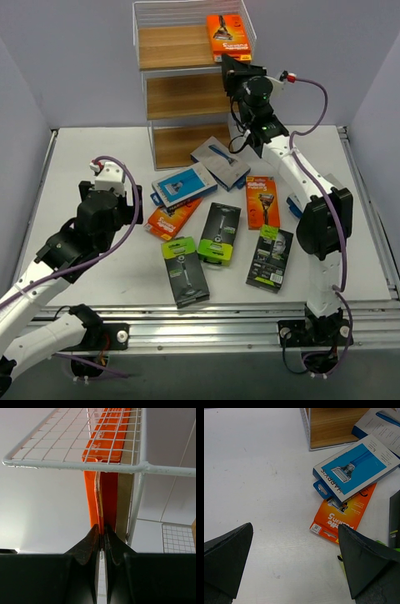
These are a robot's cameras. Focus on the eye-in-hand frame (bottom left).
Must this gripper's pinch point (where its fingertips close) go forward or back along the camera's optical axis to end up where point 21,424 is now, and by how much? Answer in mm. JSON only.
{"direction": "forward", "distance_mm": 133}

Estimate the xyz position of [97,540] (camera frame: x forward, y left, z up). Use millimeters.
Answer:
(111, 1, -24)

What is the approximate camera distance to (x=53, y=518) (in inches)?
20.60

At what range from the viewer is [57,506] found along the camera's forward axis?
46.4 centimetres

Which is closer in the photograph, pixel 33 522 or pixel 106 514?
pixel 106 514

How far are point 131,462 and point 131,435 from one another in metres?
0.030

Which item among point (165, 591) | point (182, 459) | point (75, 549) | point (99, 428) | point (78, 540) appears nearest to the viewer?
point (165, 591)

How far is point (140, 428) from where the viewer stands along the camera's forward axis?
10.9 centimetres

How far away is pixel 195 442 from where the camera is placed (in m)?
0.251

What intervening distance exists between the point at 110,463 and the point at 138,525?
0.358 meters

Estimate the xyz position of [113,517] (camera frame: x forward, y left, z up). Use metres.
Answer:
(0.118, -0.011, -0.008)

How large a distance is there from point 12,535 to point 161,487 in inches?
24.08

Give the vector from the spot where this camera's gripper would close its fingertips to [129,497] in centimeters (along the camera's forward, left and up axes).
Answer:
(-5.2, -1.7, 2.3)

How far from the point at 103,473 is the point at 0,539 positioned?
2.572 ft

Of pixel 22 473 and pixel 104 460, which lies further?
pixel 22 473

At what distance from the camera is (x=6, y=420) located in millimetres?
280

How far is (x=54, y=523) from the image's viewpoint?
0.545 metres

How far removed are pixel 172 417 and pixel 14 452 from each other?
0.756 ft

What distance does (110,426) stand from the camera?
0.390ft

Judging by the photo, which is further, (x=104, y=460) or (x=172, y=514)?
(x=172, y=514)

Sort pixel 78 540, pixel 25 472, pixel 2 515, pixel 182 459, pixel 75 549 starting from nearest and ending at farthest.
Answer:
pixel 75 549 < pixel 182 459 < pixel 25 472 < pixel 2 515 < pixel 78 540

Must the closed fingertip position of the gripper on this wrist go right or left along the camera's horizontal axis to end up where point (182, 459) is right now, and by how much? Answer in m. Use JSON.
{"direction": "right", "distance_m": 0.145}

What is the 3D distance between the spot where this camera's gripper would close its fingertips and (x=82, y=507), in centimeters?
30.9

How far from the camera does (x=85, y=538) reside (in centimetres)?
10.5

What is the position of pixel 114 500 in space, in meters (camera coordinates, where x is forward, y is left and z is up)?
(0.106, -0.011, 0.004)

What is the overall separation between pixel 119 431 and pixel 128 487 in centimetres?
4.4

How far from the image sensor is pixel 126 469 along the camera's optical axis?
0.261 feet
